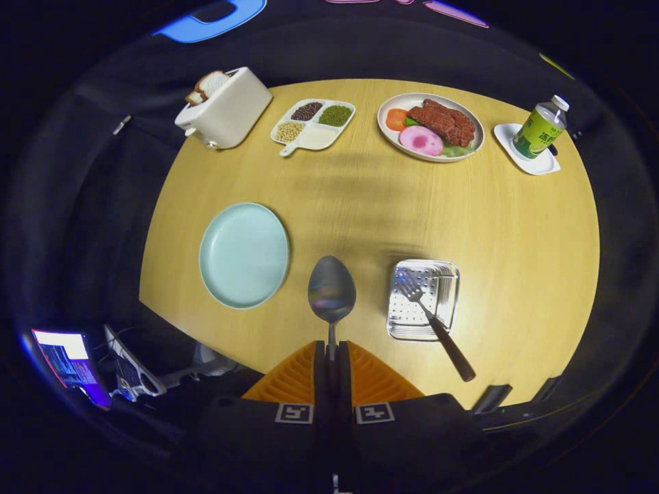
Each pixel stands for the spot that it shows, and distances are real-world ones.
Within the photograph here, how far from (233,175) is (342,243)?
0.320 metres

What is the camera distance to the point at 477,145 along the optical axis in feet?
0.964

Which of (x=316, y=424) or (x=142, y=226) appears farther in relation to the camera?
(x=142, y=226)

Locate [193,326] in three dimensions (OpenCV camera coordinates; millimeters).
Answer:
(-312, 205, 417)

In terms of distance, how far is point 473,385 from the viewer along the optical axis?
24.3 centimetres

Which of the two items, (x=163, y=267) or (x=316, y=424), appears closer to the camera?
(x=316, y=424)

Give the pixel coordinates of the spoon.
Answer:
(332,289)

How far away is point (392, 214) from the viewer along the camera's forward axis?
13.30 inches

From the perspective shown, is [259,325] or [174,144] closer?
[259,325]

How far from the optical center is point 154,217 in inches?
21.13

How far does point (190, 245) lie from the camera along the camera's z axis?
45.6 centimetres

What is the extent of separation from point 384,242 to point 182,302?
0.473 meters

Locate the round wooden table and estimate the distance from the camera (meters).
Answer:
(507, 226), 0.278 meters

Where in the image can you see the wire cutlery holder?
(410,315)

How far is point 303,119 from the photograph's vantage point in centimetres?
41.7

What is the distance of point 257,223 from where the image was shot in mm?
395

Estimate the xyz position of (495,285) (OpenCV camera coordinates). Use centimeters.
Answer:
(25.2, 6.4, 27.1)

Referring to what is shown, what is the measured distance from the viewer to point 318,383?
8.7 centimetres

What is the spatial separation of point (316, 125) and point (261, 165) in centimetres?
15.1

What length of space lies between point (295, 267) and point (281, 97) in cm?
53.8

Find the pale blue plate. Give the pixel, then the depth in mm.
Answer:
(244, 254), 398 mm
